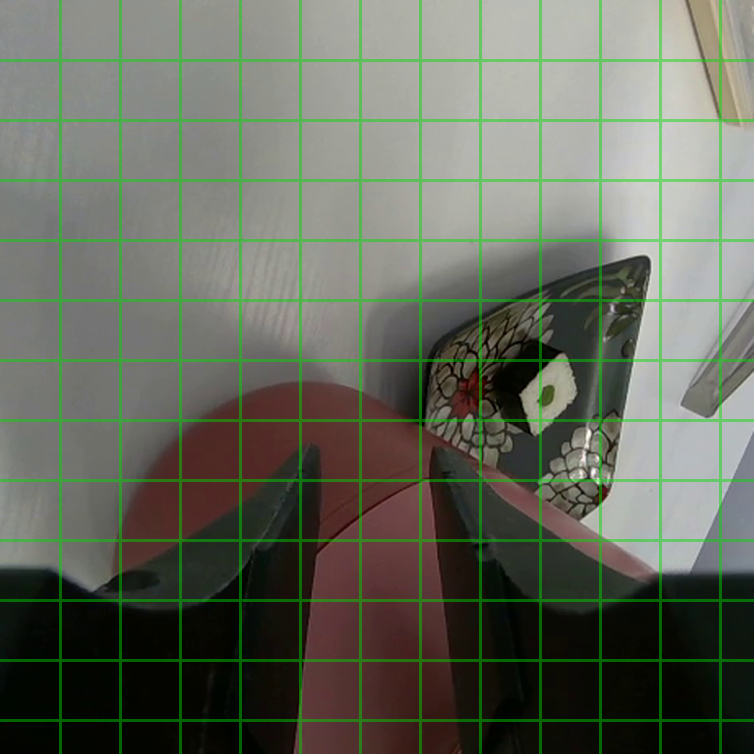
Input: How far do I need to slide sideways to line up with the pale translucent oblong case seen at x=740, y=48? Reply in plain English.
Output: Relative to the jaws, the side-to-side position of the pale translucent oblong case seen at x=740, y=48 is 8 inches right.
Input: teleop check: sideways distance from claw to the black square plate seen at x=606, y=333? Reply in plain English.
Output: Laterally, the black square plate seen at x=606, y=333 lies away from the gripper tips by 5 inches right.
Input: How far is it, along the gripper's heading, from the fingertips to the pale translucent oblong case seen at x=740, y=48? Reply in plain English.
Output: The along-axis distance from the fingertips to the pale translucent oblong case seen at x=740, y=48 works out to 12 inches.
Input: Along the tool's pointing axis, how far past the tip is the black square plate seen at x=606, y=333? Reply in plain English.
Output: Counting only the direction the gripper points, the black square plate seen at x=606, y=333 is ahead of the jaw tips by 8 inches.
